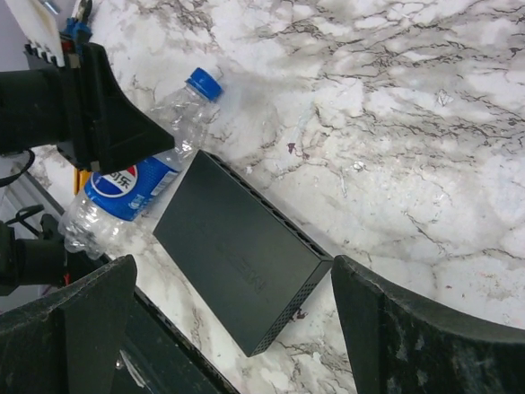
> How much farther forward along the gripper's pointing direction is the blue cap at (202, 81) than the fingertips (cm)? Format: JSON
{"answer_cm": 23.2}
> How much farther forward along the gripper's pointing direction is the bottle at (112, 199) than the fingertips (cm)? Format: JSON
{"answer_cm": 16.8}
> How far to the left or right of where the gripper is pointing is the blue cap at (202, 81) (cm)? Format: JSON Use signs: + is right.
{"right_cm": -3.4}
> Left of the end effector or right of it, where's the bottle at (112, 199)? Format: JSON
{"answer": "left"}
